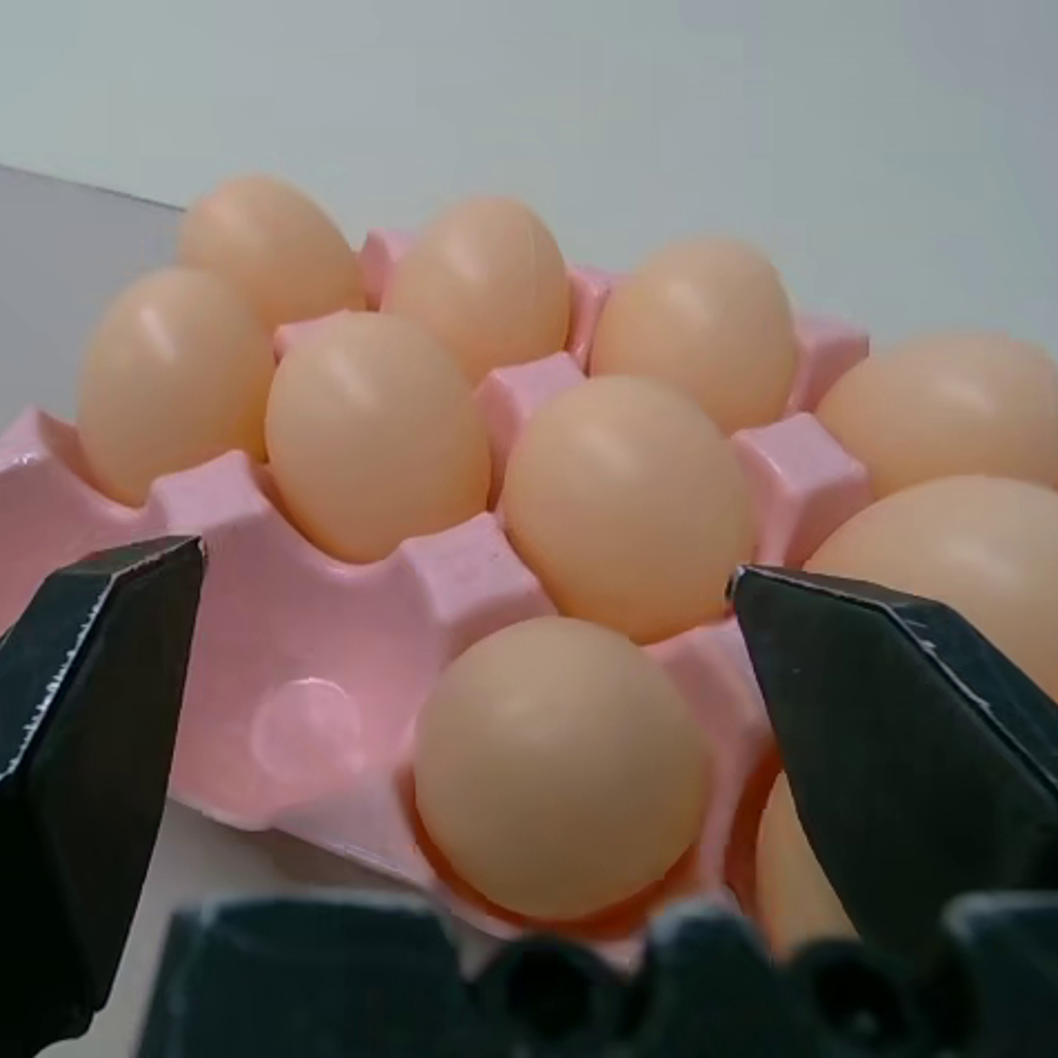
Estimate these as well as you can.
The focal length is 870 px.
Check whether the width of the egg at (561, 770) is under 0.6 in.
Nope.
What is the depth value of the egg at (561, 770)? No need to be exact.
4 in.
